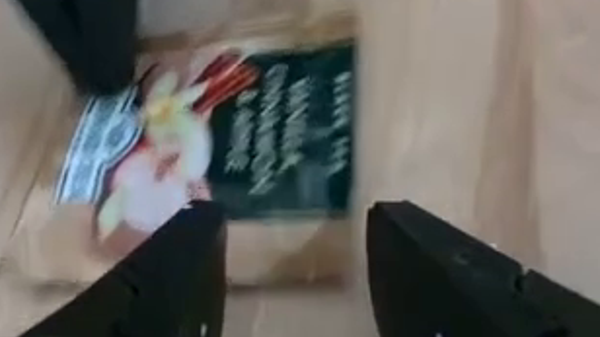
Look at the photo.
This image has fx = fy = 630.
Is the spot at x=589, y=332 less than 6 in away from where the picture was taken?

Yes.

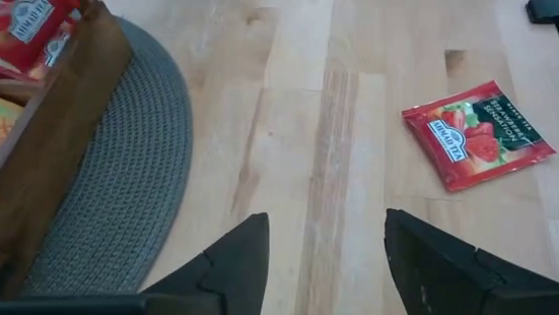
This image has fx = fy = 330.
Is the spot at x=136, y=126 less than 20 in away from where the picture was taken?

Yes.

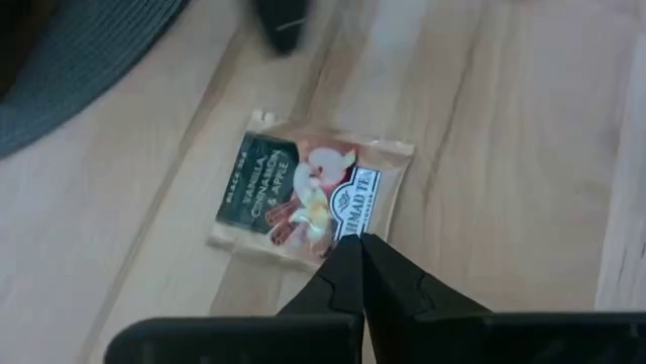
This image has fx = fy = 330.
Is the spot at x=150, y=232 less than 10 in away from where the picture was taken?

Yes.

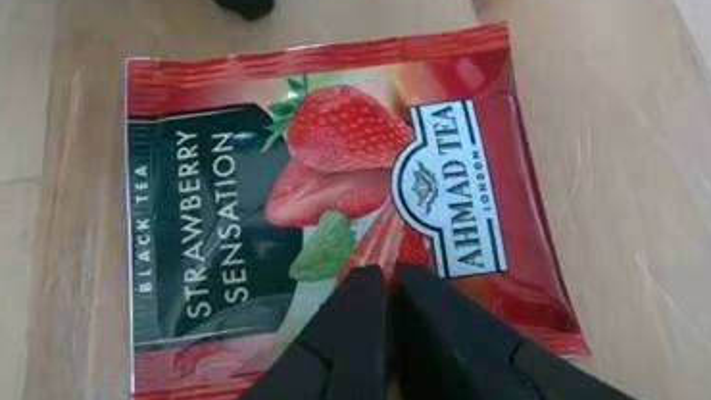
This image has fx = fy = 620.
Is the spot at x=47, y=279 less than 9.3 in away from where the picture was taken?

Yes.

